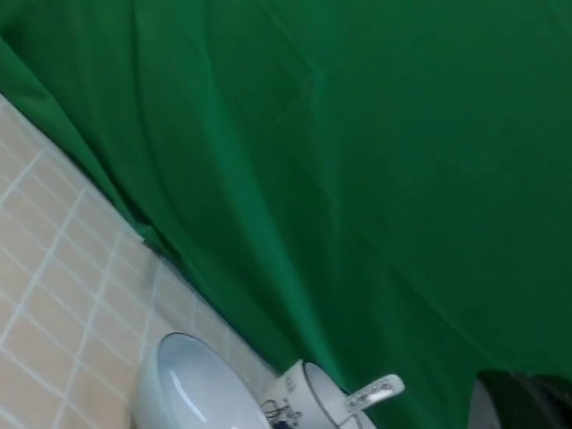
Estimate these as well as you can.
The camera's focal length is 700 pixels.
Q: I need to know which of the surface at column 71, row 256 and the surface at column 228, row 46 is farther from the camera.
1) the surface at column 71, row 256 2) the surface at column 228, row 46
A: 2) the surface at column 228, row 46
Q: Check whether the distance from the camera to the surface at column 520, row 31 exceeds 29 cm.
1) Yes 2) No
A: 1) Yes
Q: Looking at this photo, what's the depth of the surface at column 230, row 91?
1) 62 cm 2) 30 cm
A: 1) 62 cm
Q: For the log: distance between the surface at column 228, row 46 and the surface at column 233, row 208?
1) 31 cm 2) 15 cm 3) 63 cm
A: 2) 15 cm
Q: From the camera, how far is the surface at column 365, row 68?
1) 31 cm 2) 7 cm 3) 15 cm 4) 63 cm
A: 4) 63 cm
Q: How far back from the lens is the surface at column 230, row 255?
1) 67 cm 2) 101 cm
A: 1) 67 cm
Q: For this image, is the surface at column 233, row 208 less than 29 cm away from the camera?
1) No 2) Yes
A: 1) No
